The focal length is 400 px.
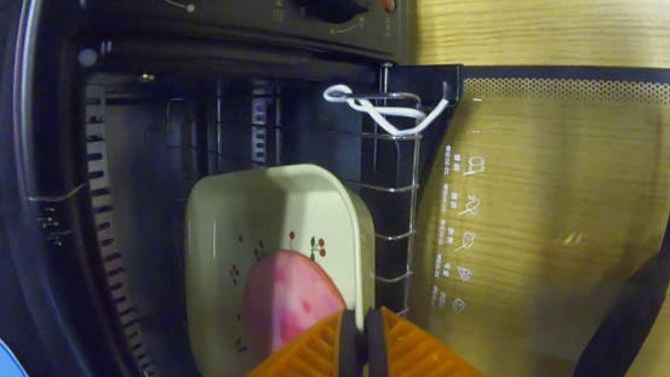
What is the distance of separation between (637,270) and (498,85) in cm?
13.1

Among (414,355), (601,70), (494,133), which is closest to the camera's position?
(414,355)

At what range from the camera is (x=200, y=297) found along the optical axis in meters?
0.229

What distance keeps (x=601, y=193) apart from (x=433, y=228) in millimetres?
98

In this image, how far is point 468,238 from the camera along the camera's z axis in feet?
0.688

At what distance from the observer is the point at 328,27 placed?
5.80 inches

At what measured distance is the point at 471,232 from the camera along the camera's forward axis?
0.683 ft

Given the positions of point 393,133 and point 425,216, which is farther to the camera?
point 425,216

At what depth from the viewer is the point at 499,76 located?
0.598 ft

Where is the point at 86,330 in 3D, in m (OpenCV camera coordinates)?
(-0.082, 0.055, 0.104)

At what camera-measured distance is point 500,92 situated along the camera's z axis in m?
0.184

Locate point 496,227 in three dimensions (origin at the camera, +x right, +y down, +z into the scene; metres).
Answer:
(0.085, 0.025, 0.198)

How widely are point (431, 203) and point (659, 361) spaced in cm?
18.0

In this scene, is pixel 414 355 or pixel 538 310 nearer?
pixel 414 355

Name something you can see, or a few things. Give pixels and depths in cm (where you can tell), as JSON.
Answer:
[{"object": "pale tray", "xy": [262, 239], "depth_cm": 20.9}, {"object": "toaster oven", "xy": [216, 106]}]

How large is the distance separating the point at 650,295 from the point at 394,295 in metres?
0.134

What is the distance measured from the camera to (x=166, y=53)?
10.9 centimetres

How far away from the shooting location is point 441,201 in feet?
0.715
